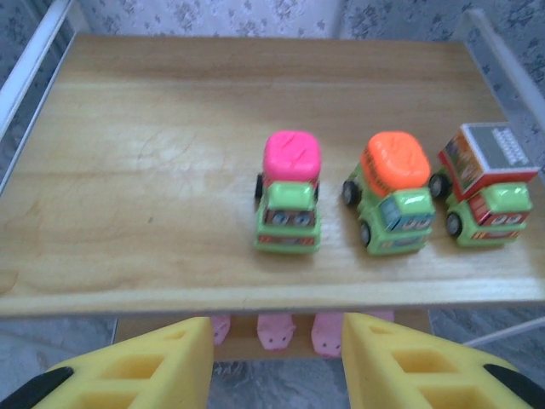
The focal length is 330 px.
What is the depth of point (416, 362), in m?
0.072
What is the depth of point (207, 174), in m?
0.178
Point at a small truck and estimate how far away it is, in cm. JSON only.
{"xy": [487, 169], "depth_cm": 14.2}
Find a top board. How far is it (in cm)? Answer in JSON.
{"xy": [128, 206], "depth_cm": 16.6}
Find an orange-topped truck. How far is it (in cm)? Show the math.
Pixel: (387, 189)
Opposite edges: (381, 132), (393, 252)
Span in the image = sqrt((393 - 381)^2 + (252 - 132)^2) = 121 px
Actual span ≈ 5.5 cm
Depth = focal length * actual span / span in the image = 330 * 5.5 / 121 = 15.0 cm
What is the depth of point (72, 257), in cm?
15.0
